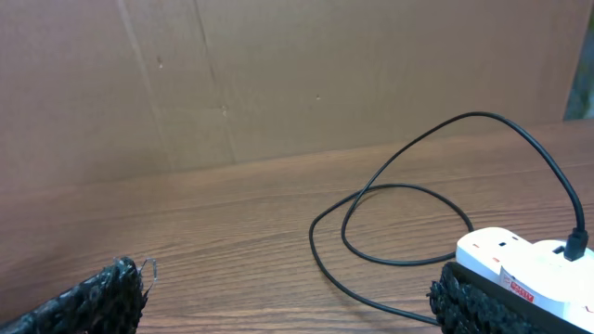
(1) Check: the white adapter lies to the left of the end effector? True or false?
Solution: False
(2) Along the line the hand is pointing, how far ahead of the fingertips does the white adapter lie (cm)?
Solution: 11.9 cm
